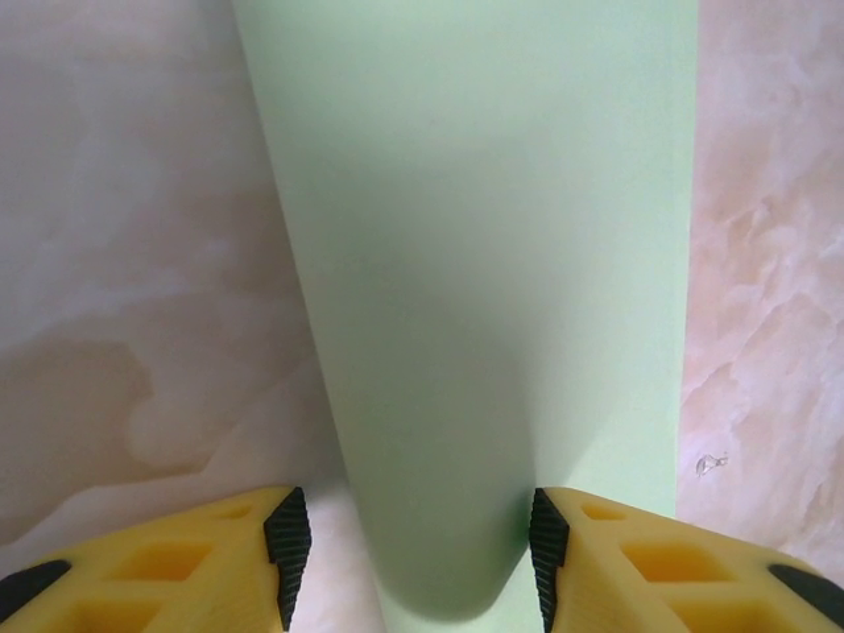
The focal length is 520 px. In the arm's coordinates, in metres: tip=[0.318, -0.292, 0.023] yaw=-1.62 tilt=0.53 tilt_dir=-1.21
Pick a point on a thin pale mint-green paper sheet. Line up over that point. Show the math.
Thin pale mint-green paper sheet: at (482, 158)
Where the gripper would land: (398, 489)
Error right in the picture ≈ 0.015 m
Error up in the picture ≈ 0.061 m
Picture right, in the arm's axes = (cos(yaw), sin(yaw)) = (cos(-1.62), sin(-1.62)) = (-0.049, -0.999)
Picture up, in the arm's axes = (-sin(yaw), cos(yaw)) = (0.999, -0.049)
Move = error right * picture right + error up * picture up = 0.015 * (-0.049, -0.999) + 0.061 * (0.999, -0.049) = (0.060, -0.018) m
Goal = tip + move = (0.318, -0.292) + (0.060, -0.018) = (0.378, -0.310) m
Length of the move = sqrt(0.060^2 + (-0.018)^2) = 0.063 m
Lined up before moving (within 0.02 m)? 0.063 >= 0.02, so no
